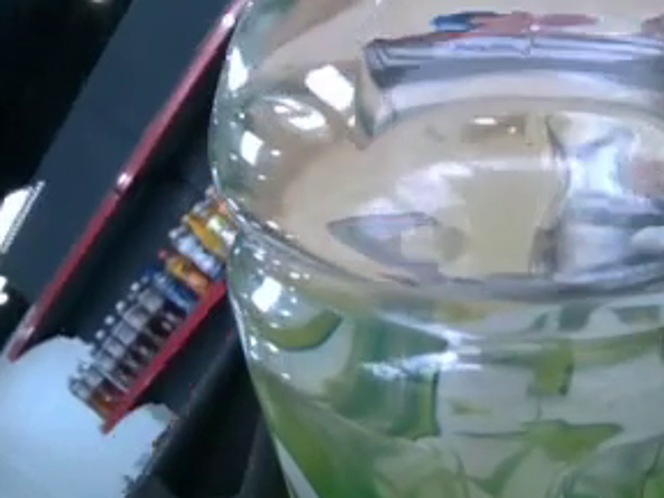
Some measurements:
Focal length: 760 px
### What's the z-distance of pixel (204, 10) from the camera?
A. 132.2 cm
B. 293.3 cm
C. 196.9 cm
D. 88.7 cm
C.

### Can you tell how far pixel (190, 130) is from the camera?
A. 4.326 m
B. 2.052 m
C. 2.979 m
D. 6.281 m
B.

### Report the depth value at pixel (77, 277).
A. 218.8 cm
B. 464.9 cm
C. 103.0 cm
A.

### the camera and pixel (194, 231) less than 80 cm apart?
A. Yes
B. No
B.

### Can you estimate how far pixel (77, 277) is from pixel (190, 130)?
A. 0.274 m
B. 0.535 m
B.

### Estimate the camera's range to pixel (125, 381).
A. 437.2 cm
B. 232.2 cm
B.

